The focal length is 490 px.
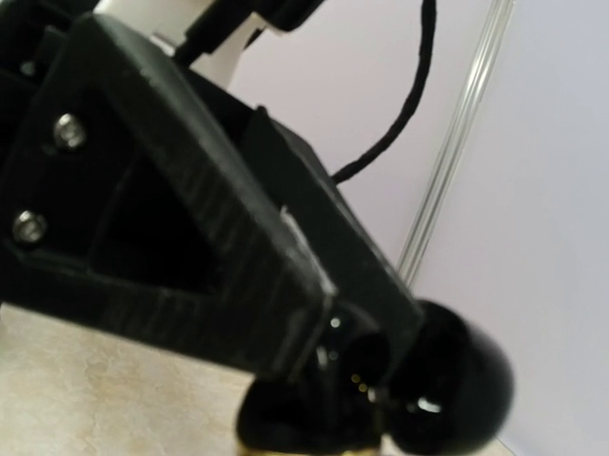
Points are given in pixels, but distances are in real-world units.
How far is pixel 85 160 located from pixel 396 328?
0.224 ft

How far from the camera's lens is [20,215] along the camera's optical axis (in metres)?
0.09

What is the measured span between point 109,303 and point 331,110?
77.9 cm

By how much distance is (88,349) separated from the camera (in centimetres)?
58.6

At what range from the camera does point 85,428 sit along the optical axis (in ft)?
1.47

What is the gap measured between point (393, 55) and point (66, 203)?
83.0cm

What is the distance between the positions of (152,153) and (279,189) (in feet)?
0.15

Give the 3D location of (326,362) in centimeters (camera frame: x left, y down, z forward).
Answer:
(-0.4, 2.0, 7.0)

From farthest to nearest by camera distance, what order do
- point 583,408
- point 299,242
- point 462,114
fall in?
point 462,114
point 583,408
point 299,242

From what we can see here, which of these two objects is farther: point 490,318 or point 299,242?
point 490,318

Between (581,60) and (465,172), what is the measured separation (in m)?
0.30

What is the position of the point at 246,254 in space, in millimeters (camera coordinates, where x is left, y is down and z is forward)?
(7, 4, 68)

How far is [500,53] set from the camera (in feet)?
2.89

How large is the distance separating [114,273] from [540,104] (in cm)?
85.3

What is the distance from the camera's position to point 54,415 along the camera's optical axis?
44.9 centimetres

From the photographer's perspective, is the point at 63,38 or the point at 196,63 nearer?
the point at 63,38

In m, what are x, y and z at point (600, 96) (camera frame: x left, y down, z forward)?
(-0.474, -0.208, 0.677)

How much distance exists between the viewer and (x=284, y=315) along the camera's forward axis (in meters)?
0.06

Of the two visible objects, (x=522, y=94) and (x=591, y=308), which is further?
(x=522, y=94)

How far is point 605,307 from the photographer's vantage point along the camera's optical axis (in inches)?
24.31

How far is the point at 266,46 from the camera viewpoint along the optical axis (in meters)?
0.74

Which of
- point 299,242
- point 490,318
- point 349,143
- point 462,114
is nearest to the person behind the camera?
point 299,242

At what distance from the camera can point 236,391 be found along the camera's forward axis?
611mm
